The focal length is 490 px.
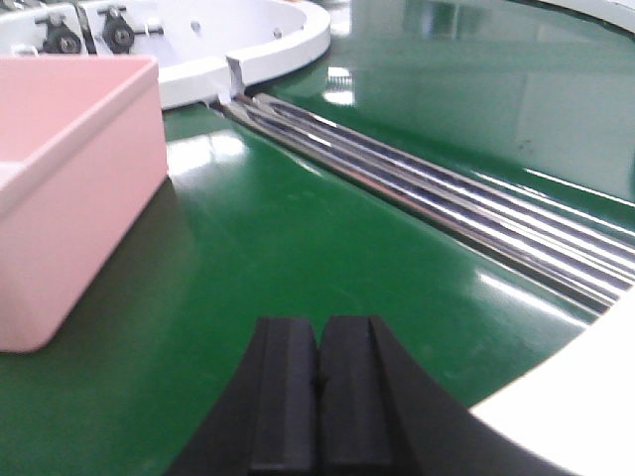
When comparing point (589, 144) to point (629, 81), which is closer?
point (589, 144)

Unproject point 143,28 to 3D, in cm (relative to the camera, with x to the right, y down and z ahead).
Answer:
(-35.0, -39.5, 101.2)

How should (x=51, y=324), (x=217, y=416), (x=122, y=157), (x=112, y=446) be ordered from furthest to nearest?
(x=122, y=157), (x=51, y=324), (x=112, y=446), (x=217, y=416)

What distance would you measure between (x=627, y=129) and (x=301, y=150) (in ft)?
1.099

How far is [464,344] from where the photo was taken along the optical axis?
285 millimetres

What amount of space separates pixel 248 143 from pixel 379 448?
0.456 meters

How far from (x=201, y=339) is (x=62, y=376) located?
0.077 metres

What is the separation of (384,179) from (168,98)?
0.937ft

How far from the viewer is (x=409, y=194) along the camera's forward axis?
16.44 inches

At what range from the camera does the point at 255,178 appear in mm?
450

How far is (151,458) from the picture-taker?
0.237m

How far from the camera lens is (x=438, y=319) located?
0.984 feet

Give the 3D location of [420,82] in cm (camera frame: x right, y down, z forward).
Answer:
(13.6, -18.1, 64.2)

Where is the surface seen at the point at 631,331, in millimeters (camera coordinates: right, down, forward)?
(172, 60, 270)

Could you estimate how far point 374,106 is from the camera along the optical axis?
583 millimetres

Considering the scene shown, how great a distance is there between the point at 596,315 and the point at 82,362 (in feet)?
1.000

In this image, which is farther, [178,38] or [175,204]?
[178,38]

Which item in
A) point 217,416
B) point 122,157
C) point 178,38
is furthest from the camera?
point 178,38

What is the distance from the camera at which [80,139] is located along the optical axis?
0.986 ft

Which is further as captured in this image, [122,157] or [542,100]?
[542,100]

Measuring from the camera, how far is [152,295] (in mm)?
328

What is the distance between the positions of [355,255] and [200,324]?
118 mm

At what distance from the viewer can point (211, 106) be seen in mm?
602
